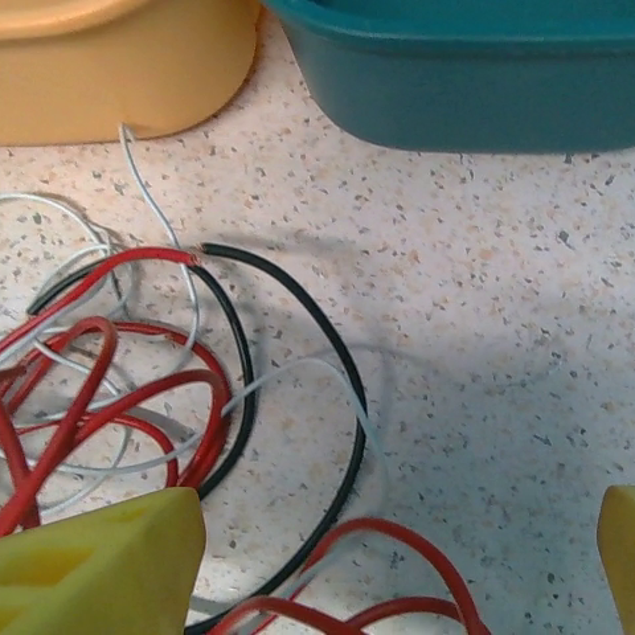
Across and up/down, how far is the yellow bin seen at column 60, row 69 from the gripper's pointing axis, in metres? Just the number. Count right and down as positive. -0.10, -0.07
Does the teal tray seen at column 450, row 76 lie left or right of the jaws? right
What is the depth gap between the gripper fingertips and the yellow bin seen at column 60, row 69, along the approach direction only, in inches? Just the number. 4
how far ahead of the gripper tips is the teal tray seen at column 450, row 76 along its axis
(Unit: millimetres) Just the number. 83
